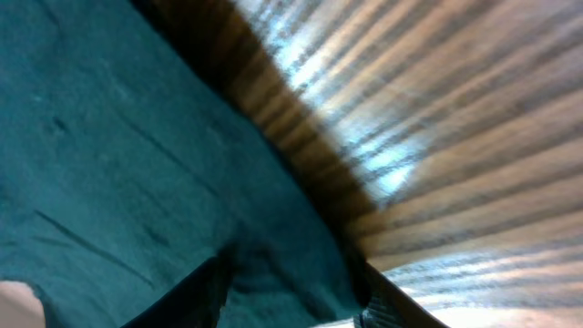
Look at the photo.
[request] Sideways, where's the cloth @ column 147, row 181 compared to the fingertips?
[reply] Left by 0.046m
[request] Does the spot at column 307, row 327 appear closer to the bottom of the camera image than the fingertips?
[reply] Yes
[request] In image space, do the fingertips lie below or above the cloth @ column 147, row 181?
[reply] Below
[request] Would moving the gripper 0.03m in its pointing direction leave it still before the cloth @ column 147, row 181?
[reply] No
